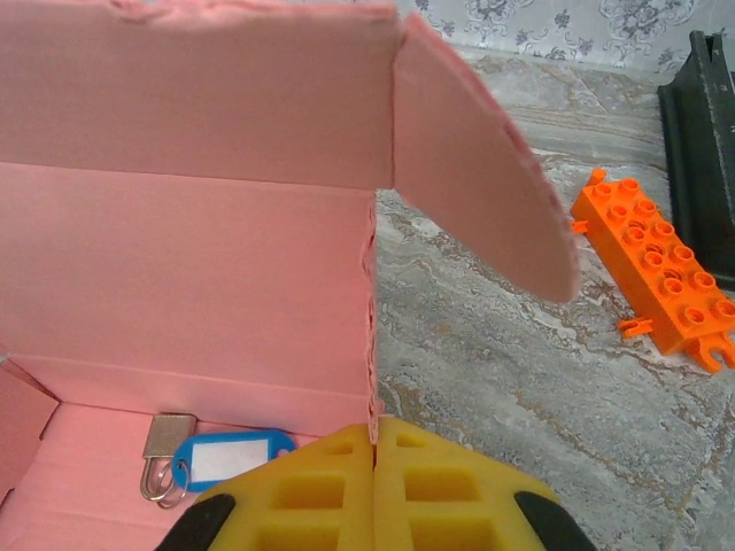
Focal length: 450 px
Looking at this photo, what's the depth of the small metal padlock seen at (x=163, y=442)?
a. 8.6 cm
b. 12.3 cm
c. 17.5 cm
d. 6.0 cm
c. 17.5 cm
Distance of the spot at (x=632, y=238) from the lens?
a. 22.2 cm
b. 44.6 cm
a. 22.2 cm
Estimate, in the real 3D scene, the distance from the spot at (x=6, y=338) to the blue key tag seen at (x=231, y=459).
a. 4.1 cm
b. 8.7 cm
b. 8.7 cm
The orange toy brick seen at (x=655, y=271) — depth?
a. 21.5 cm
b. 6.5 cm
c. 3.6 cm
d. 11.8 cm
a. 21.5 cm
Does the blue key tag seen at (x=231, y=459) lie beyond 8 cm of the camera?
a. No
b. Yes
b. Yes
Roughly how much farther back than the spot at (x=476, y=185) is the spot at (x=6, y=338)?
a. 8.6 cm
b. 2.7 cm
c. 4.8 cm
a. 8.6 cm
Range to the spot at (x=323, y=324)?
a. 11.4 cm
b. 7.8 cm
a. 11.4 cm
